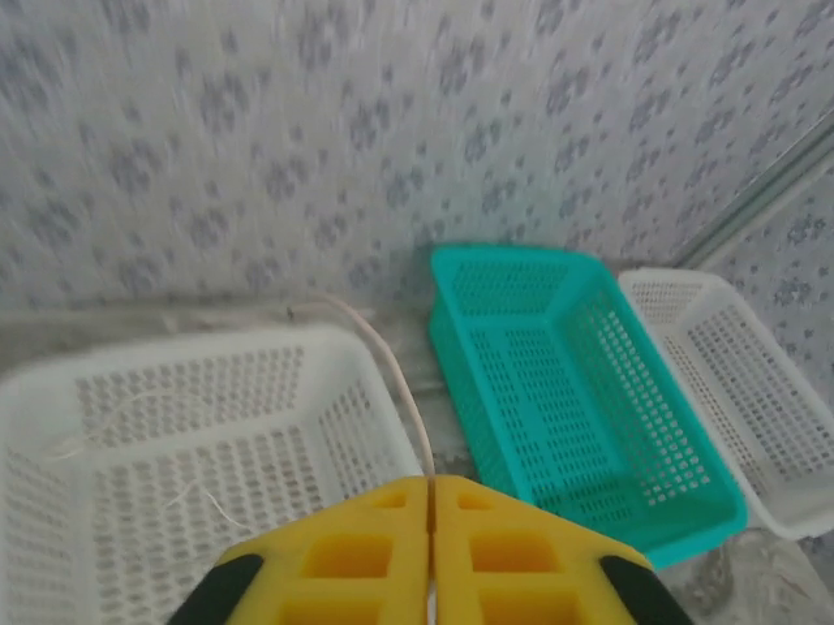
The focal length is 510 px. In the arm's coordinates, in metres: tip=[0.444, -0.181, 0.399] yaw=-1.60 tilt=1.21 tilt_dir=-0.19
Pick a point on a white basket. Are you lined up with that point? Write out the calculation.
White basket: pixel (276, 423)
Going straight down, the gripper lands: below the image
Gap right in the image ≈ -0.008 m
Gap up in the image ≈ 0.201 m
Image right, in the arm's axes = (cos(yaw), sin(yaw)) = (cos(-1.60), sin(-1.60)) = (-0.029, -1.000)
Image up, in the arm's axes = (-sin(yaw), cos(yaw)) = (1.000, -0.029)
Move = gap right * image right + gap up * image up = -0.008 * (-0.029, -1.000) + 0.201 * (1.000, -0.029) = (0.201, 0.002) m
Target = tip + move = (0.444, -0.181) + (0.201, 0.002) = (0.645, -0.179) m
Distance to move = sqrt(0.201^2 + 0.002^2) = 0.201 m
Lined up (within 0.02 m)? 0.201 >= 0.02, so no
